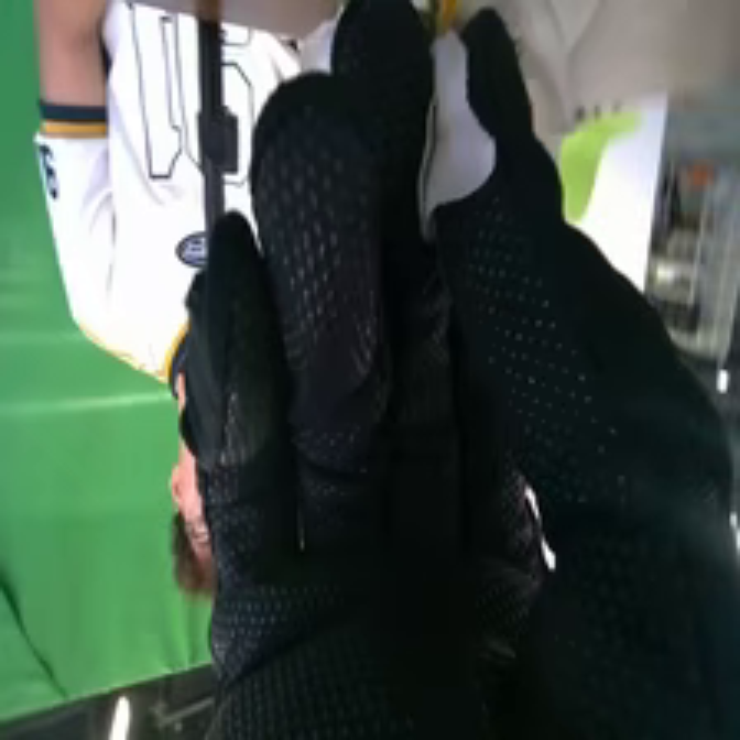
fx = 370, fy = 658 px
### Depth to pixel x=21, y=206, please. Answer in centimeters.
95.5cm

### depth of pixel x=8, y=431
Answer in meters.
1.033m

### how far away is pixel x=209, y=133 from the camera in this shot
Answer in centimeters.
33.8cm

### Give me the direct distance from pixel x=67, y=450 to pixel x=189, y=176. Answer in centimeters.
82.4cm

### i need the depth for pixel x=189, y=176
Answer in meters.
0.647m

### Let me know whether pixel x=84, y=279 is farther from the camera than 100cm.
no

